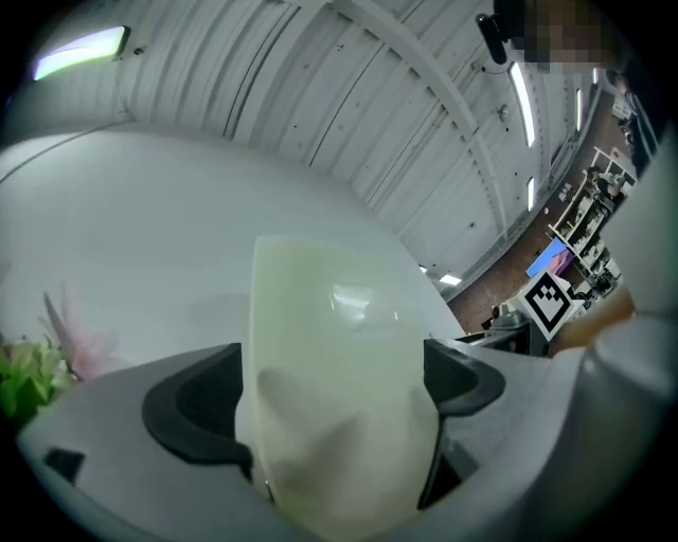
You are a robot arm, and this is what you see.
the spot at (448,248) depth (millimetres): 2926
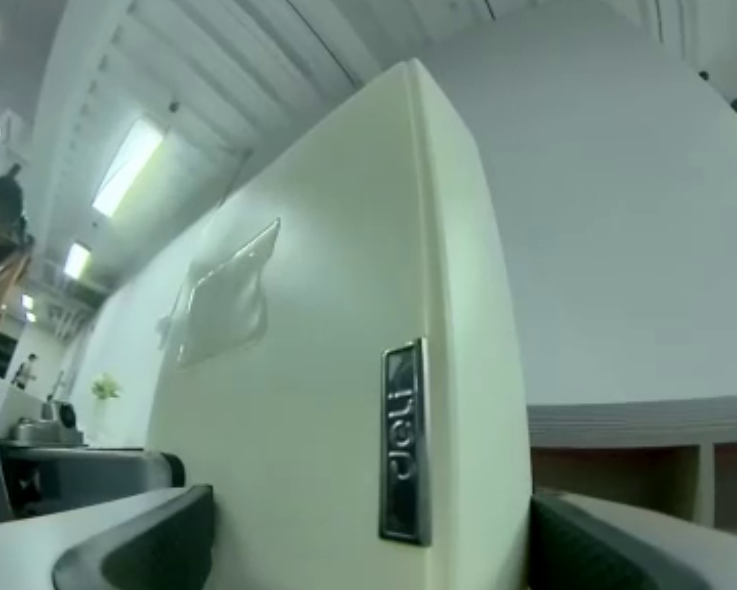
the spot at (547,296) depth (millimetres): 443
